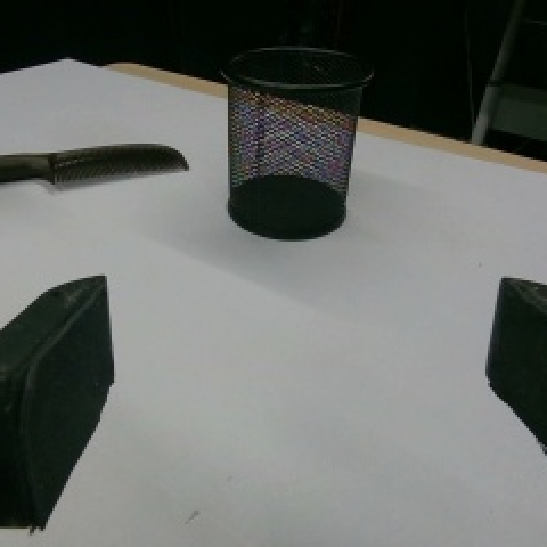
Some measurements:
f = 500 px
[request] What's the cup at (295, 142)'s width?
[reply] around 3.0 inches
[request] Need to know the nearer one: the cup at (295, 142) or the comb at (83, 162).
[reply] the cup
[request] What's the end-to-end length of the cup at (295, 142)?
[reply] around 4.9 inches
